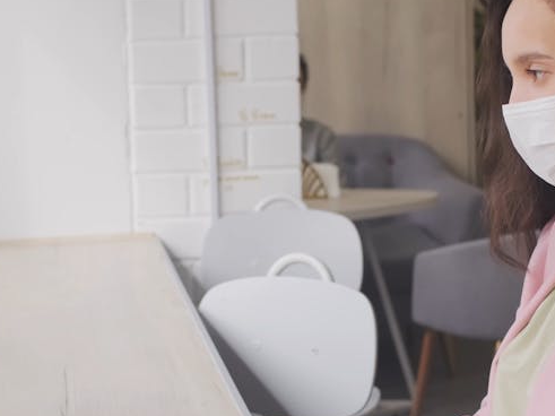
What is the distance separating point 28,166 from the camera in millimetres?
3015

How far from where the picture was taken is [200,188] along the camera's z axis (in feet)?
10.0

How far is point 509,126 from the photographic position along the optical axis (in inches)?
56.3

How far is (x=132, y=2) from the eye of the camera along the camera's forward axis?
2.99 meters

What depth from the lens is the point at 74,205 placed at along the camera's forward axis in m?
3.05

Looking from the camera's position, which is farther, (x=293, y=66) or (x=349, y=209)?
(x=349, y=209)

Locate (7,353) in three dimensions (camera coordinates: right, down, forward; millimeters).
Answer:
(-407, 219, 1921)

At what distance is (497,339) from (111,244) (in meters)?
1.35

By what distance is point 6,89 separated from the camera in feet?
9.83

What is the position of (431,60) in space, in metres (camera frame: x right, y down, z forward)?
(0.72, -0.69, 5.99)

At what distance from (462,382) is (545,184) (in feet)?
10.3

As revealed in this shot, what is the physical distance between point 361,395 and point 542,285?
0.64 m

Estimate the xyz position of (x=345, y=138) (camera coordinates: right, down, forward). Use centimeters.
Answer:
(32, -33, 601)

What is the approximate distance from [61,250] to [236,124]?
20.2 inches

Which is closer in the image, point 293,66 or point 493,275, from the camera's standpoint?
point 293,66

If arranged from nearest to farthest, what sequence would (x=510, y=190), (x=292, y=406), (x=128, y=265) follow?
1. (x=510, y=190)
2. (x=292, y=406)
3. (x=128, y=265)

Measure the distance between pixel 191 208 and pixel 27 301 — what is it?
78cm

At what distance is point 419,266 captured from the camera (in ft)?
12.6

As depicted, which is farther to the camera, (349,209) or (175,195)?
(349,209)

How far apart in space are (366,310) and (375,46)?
159 inches

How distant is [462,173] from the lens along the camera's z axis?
238 inches

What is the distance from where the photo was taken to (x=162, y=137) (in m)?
3.02

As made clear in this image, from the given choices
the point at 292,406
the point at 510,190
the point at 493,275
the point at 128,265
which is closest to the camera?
the point at 510,190
